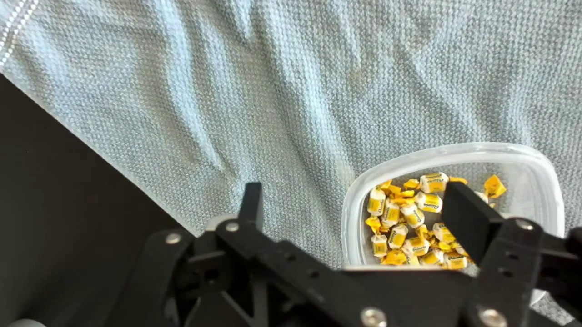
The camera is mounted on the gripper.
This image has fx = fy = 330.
Prompt: The towel seen at [291, 113] — depth? Give it in centimeters. Digits only.
Response: 30.3

Prompt: Please report the distance between the lens and the bowl seen at [482, 153]. Give it in centimeters. Digits only.
Response: 25.1

